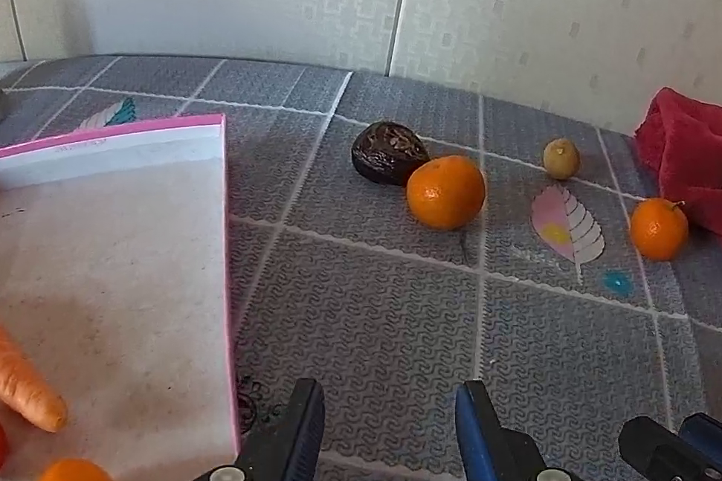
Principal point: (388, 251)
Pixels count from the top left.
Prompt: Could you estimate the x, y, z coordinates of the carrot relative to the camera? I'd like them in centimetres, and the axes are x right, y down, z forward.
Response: (-14.1, 4.4, 12.5)

